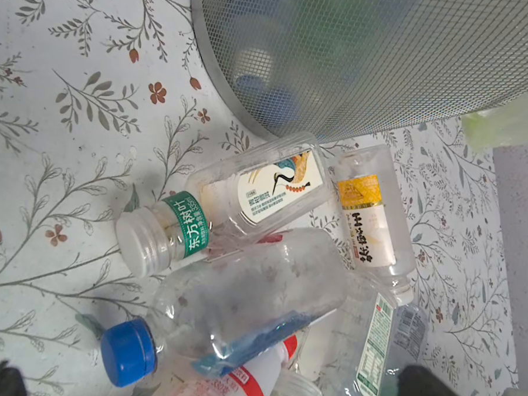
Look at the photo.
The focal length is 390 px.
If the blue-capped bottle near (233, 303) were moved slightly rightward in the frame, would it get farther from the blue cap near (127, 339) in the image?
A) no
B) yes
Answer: B
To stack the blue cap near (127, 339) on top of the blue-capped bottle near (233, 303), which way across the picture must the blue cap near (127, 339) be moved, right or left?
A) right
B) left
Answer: A
